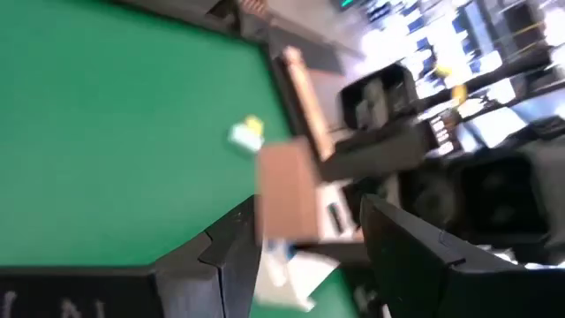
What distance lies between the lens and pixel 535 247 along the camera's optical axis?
0.14m

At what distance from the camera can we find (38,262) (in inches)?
8.90

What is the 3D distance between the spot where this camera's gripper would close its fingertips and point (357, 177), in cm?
5.6

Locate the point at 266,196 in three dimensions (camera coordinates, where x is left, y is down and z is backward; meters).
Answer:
(0.006, 0.011, -0.092)

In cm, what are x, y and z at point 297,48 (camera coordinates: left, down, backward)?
(-12.6, -109.5, -274.4)

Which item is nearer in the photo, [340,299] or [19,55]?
[19,55]

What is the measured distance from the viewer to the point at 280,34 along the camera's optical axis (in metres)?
2.55

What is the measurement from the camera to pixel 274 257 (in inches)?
14.19

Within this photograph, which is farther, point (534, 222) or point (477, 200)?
point (477, 200)

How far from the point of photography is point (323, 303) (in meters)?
0.50

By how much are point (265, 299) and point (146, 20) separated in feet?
1.34

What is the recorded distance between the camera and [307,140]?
0.61m

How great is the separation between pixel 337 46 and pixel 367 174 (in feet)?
12.66

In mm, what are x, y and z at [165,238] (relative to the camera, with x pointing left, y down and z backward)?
(132, 85, -315)

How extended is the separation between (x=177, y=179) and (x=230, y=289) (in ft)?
1.00

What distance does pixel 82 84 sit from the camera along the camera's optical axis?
0.29 m

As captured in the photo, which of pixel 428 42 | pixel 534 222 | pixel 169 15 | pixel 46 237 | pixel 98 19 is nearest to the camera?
pixel 534 222

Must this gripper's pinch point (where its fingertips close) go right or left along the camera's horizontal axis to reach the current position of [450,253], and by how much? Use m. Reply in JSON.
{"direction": "right", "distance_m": 0.027}

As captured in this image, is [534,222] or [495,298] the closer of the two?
[495,298]

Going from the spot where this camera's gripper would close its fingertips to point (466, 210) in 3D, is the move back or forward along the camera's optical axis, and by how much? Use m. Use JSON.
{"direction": "forward", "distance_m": 0.056}

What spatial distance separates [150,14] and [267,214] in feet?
1.35

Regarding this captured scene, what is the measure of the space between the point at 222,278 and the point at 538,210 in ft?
0.52

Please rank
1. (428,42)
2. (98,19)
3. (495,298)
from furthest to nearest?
(428,42)
(98,19)
(495,298)

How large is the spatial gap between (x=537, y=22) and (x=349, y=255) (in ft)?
12.79

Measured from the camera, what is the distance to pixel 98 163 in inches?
11.15

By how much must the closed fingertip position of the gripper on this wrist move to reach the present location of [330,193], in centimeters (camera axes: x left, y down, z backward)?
(-8.1, 4.2, -46.1)

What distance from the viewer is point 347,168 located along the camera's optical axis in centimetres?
15.4
